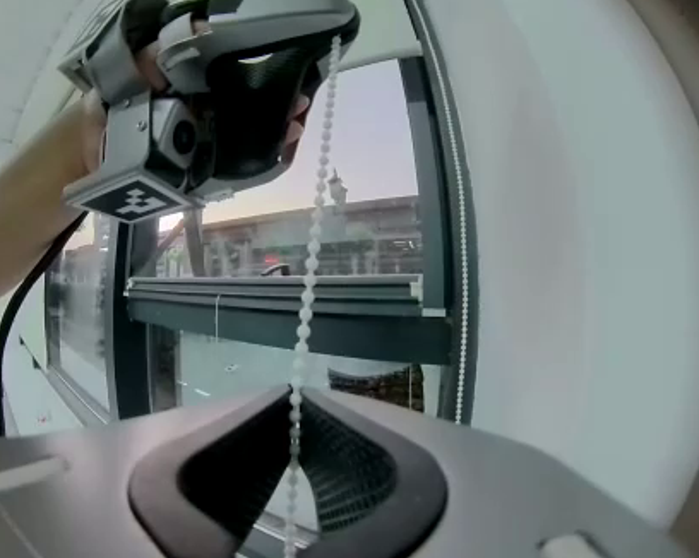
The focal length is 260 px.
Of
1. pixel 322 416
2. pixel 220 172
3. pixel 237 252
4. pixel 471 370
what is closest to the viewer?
pixel 322 416

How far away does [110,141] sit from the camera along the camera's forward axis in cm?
8.7

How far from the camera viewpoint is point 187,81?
3.99 inches

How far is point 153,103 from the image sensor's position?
9.1cm

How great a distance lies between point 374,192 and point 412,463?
17.15 inches

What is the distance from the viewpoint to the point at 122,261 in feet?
1.903

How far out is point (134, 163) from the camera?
0.089 m

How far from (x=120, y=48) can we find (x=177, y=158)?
7.4 cm

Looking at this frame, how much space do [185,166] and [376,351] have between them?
1.211 ft

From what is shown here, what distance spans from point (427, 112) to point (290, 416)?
0.454 meters

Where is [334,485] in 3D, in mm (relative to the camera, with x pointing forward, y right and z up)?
(82, -3, -76)

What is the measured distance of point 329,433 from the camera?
3.32 inches

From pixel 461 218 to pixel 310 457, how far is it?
33.9 centimetres

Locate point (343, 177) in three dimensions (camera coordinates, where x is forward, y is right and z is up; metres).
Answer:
(0.465, -0.007, 0.191)

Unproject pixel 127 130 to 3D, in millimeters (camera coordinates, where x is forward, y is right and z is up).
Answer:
(88, -109, 75)

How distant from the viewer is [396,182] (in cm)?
43.4

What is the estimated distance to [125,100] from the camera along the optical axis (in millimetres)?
87

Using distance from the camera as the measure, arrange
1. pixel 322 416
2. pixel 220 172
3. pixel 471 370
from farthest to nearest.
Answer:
pixel 471 370 → pixel 220 172 → pixel 322 416

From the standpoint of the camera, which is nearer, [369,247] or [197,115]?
[197,115]

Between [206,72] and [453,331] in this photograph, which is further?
[453,331]

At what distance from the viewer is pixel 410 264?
41.7cm

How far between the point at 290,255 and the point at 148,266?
479 mm

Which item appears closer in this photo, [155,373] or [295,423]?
[295,423]
